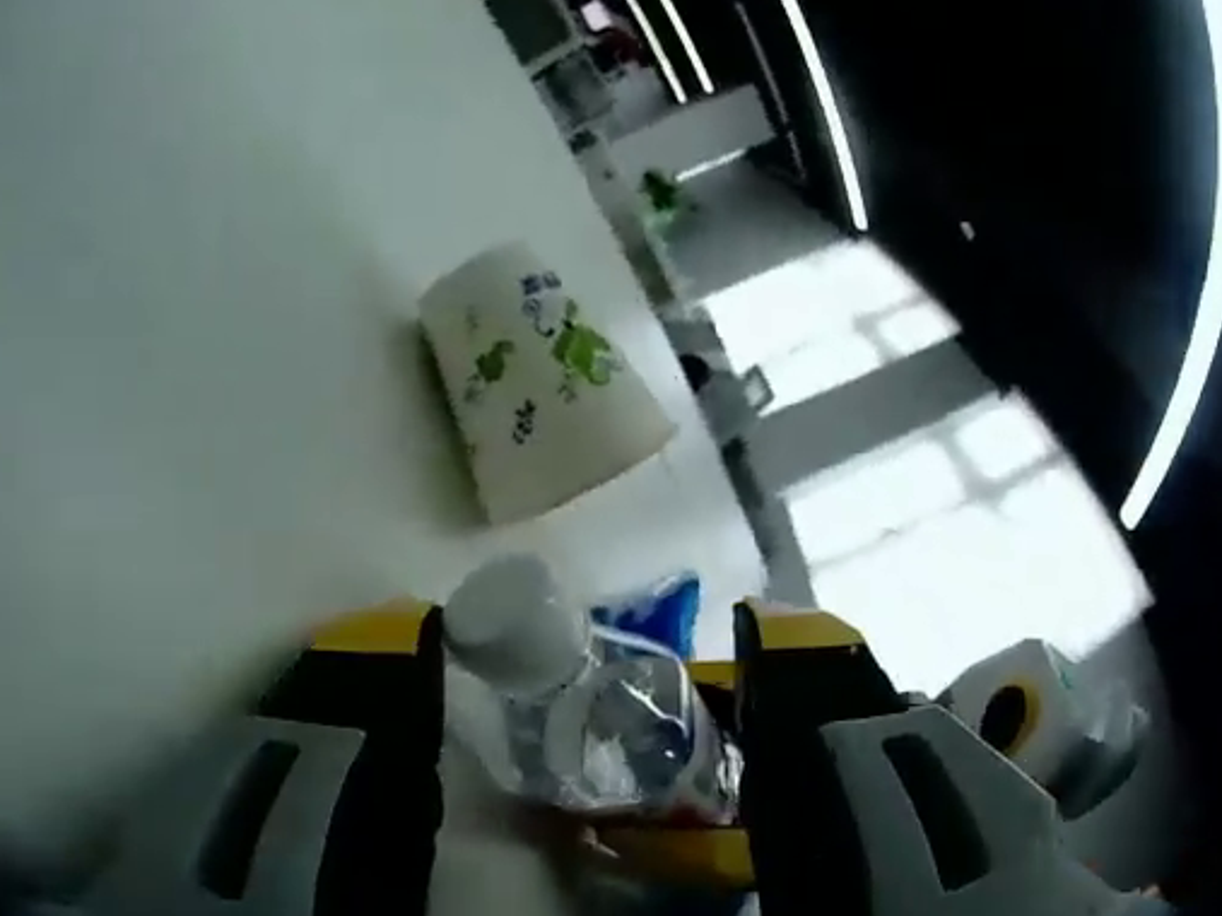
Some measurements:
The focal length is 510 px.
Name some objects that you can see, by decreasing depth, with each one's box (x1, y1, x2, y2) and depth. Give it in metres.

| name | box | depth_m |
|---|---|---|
| green potted plant | [641, 169, 694, 229] | 3.465 |
| blue plastic packet | [591, 571, 701, 660] | 0.244 |
| white floral paper cup | [419, 243, 675, 523] | 0.151 |

